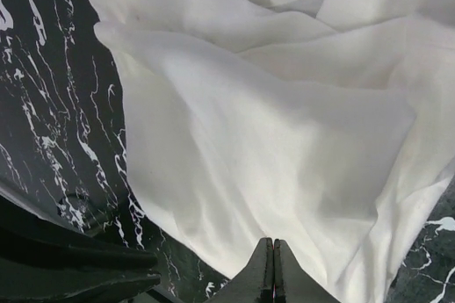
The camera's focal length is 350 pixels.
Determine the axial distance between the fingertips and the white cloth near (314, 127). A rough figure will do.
Estimated 3 cm.
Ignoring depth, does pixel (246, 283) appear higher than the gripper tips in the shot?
No.
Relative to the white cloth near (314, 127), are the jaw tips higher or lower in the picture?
In the picture, the jaw tips appear lower than the white cloth near (314, 127).
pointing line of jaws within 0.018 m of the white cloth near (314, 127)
no
